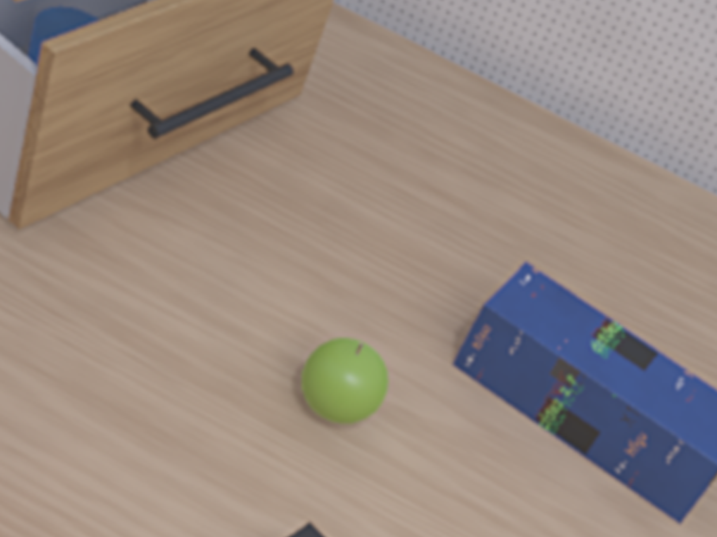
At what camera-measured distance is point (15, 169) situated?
1.06m

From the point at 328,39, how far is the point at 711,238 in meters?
0.38

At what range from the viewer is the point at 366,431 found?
3.481 feet

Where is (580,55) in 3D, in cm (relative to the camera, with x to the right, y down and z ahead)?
(19.8, -18.9, 139.8)

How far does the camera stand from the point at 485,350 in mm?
1110

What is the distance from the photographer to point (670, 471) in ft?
3.51

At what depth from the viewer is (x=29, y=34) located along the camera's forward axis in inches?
48.40

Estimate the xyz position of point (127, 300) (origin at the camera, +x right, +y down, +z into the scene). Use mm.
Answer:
(-163, 22, 1080)

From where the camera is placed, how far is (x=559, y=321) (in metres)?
1.10

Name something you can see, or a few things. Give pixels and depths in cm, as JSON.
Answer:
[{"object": "box", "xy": [604, 390], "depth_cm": 107.0}]

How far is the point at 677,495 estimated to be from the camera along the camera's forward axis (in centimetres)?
107.7

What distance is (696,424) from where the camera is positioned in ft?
3.51
